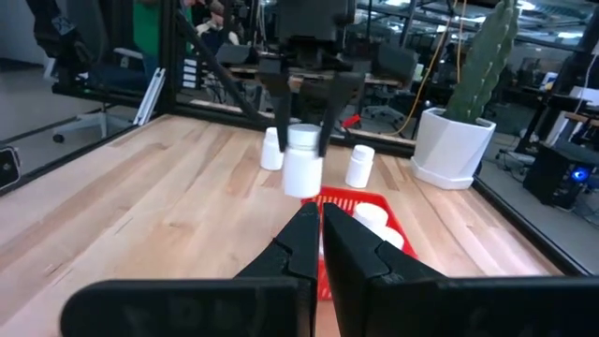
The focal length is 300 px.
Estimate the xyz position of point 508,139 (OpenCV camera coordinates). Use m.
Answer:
(2.719, -0.358, 3.904)

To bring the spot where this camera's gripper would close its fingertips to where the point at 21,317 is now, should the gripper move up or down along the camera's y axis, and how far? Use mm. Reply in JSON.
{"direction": "down", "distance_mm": 98}

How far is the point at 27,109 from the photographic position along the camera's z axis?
9.207ft

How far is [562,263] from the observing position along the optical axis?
419 millimetres

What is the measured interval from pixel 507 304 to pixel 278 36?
0.274 meters

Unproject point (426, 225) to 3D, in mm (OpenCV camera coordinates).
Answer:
(200, 91, 473)

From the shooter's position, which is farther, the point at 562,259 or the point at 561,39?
the point at 561,39

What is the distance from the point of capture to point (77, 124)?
253.8 centimetres

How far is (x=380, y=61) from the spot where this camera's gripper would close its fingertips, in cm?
20.5

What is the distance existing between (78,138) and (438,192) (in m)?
2.788

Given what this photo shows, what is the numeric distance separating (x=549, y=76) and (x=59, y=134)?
4.969 meters

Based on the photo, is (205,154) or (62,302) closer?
(62,302)

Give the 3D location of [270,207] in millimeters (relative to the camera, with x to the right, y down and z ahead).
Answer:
(-39, 58, 441)

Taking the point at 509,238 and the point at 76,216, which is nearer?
the point at 76,216

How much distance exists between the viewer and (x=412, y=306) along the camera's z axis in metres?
0.042

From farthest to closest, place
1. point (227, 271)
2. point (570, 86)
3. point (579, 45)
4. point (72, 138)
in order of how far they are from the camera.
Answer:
point (579, 45)
point (570, 86)
point (72, 138)
point (227, 271)

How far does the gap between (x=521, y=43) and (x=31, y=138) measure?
5319mm

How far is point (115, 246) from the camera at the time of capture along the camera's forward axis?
31.6 cm

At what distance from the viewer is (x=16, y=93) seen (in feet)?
10.324

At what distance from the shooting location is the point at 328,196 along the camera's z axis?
1.335 feet

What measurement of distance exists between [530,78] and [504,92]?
0.985ft

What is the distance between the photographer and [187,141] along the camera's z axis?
612 millimetres

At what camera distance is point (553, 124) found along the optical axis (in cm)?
342.6

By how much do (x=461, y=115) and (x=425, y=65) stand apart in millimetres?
3393

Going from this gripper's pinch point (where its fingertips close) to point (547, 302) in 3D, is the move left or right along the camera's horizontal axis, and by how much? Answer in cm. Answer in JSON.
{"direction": "right", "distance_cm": 1.9}

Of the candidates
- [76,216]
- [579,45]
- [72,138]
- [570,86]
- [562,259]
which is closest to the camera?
[76,216]

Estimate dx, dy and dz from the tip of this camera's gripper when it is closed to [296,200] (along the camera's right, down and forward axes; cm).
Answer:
(-1.4, 3.4, 36.2)
